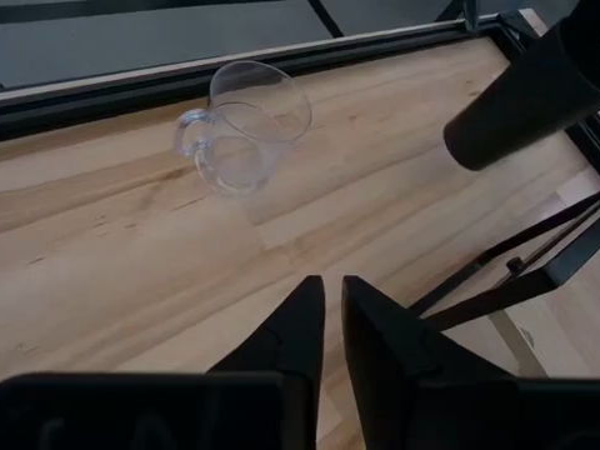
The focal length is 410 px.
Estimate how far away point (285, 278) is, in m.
0.32
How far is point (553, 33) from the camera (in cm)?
31.0
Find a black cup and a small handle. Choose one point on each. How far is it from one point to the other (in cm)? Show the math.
Black cup: at (564, 81), depth ≈ 30.4 cm
Small handle: at (198, 114), depth ≈ 26.5 cm
Difference in the image plane ≈ 27.0 cm
Depth difference = 30.4 − 26.5 = 3.9 cm
Total distance = √(difference in the image plane² + depth difference²) = √(27.0² + 3.9²) = 27.3 cm
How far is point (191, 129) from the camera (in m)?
0.34
